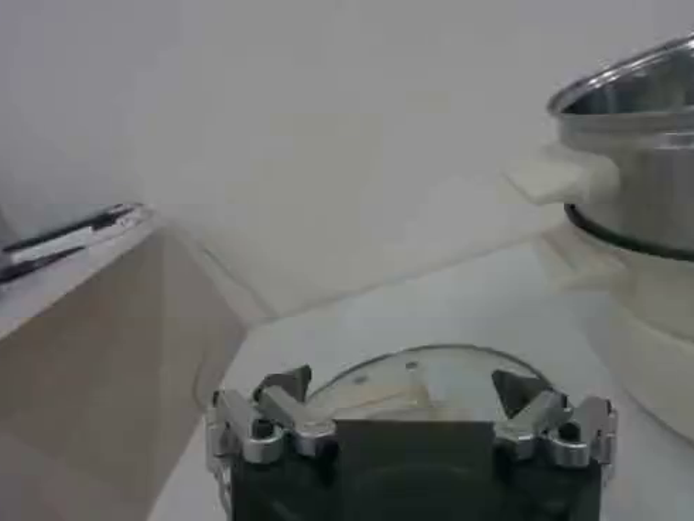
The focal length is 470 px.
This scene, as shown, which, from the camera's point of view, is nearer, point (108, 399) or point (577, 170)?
point (577, 170)

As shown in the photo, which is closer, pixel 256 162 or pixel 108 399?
pixel 256 162

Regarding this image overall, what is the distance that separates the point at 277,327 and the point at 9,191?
17.64 inches

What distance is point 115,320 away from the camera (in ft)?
2.558

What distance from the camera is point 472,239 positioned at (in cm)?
65.8

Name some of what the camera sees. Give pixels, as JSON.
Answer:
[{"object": "cover", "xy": [419, 382]}]

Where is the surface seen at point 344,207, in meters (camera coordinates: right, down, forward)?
(-0.002, -0.075, 0.666)

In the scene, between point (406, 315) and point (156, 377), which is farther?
point (156, 377)

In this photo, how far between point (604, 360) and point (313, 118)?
1.489 feet

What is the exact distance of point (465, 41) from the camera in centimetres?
56.9

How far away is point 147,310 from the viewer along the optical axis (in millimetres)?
766

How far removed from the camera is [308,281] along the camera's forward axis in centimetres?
71.3

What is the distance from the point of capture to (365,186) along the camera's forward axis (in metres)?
0.651

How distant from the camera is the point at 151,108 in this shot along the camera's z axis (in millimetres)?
653

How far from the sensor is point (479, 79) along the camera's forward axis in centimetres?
58.2

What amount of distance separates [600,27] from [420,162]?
0.882 ft

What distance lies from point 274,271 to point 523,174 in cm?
48.6

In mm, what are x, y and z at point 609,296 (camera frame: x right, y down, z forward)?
(184, 25, 313)
